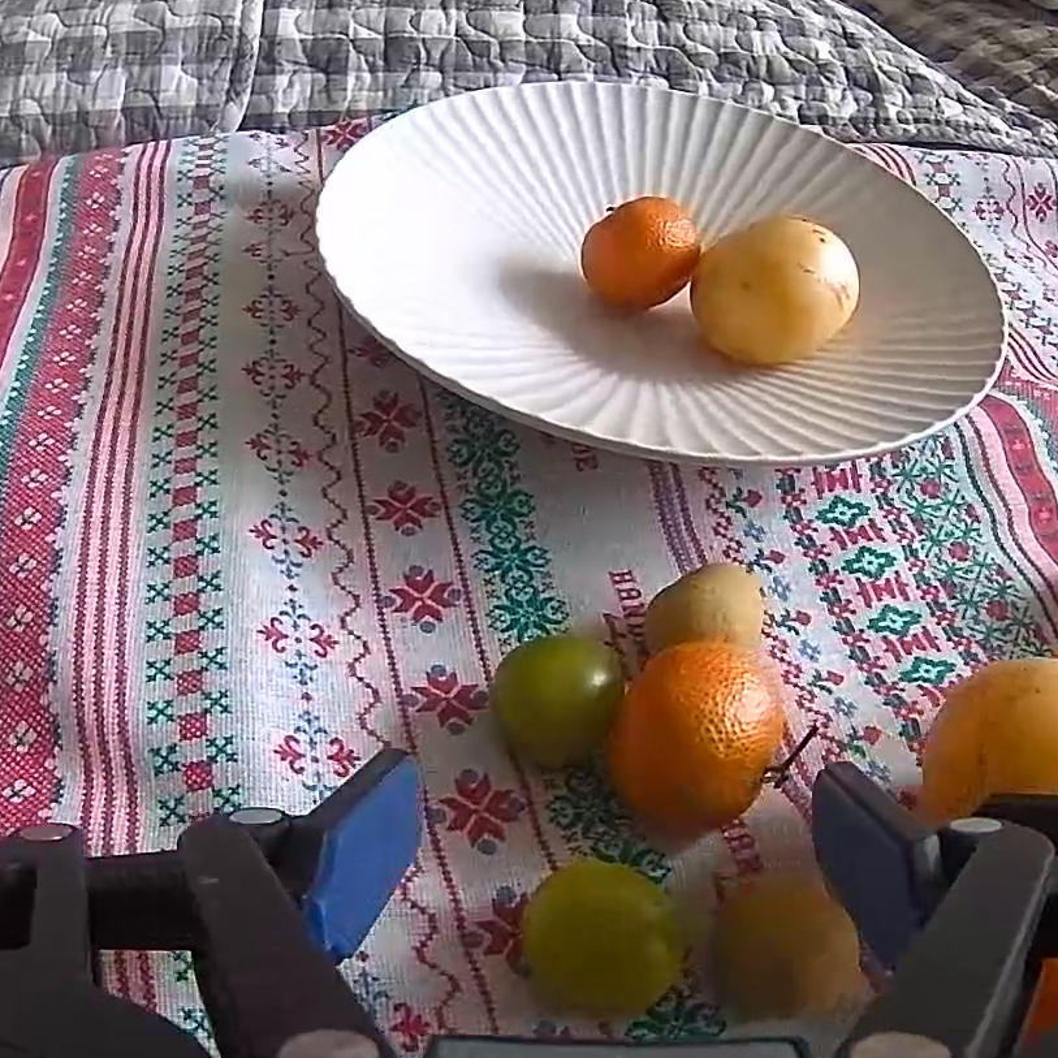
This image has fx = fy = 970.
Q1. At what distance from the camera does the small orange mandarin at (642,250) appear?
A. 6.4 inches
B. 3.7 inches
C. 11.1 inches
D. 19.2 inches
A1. C. 11.1 inches

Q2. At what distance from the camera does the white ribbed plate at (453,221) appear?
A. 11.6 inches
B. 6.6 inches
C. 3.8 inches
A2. A. 11.6 inches

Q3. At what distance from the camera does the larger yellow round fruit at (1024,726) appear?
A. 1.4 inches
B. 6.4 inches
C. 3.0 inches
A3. B. 6.4 inches

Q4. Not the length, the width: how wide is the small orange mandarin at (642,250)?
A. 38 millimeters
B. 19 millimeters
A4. A. 38 millimeters

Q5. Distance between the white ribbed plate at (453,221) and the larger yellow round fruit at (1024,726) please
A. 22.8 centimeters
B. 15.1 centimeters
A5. A. 22.8 centimeters

